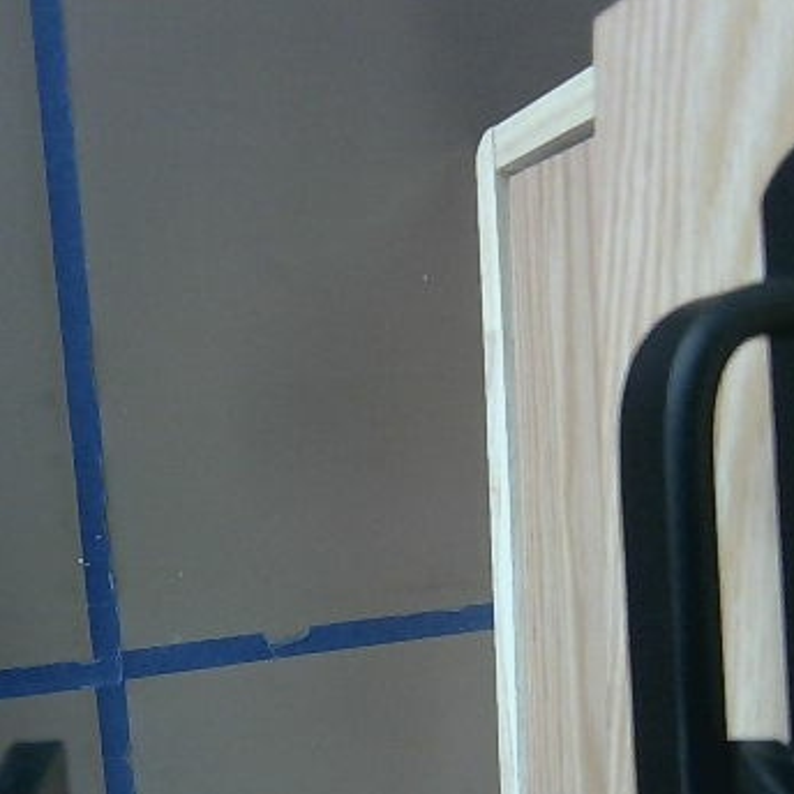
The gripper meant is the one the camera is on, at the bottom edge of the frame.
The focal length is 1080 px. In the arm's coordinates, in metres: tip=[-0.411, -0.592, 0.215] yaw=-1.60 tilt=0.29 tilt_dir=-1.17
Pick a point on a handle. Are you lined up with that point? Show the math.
Handle: pixel (686, 654)
Where the gripper would land: (195, 576)
Offset right in the image ≈ 0.031 m
Offset up in the image ≈ 0.021 m, after correcting for the viewing angle (in raw pixels, the point is below the landing spot)
Image right, in the arm's axes = (cos(yaw), sin(yaw)) = (cos(-1.60), sin(-1.60)) = (-0.029, -1.000)
Image up, in the arm's axes = (-sin(yaw), cos(yaw)) = (1.000, -0.029)
Move = offset right · image right + offset up · image up = 0.031 · (-0.029, -1.000) + 0.021 · (1.000, -0.029) = (0.020, -0.032) m
New position = tip + move = (-0.411, -0.592) + (0.020, -0.032) = (-0.391, -0.624) m
Distance to move = √(0.020² + (-0.032)²) = 0.038 m
Lined up (within 0.02 m)? 0.038 ≥ 0.02, so no
